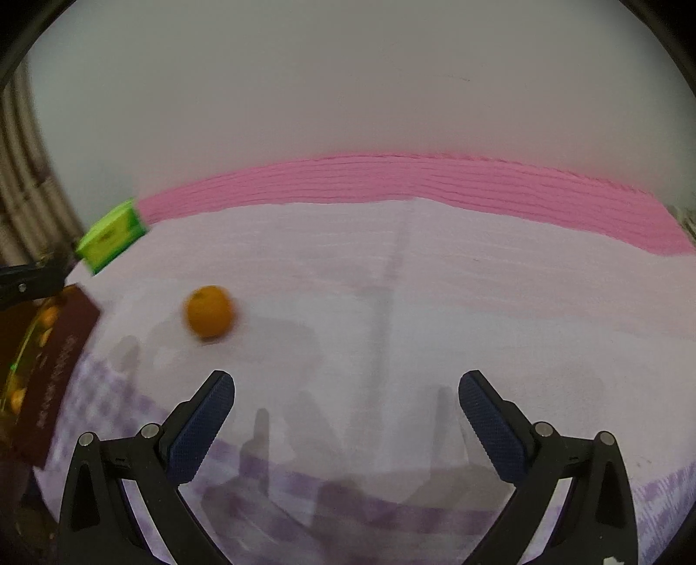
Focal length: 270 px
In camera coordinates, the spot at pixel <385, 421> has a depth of 12.0 cm.
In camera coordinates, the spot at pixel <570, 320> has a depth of 13.5 cm.
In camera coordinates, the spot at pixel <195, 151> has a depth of 42.2 cm.
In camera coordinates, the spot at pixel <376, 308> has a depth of 17.0 cm.
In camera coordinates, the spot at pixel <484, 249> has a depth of 19.3 cm.
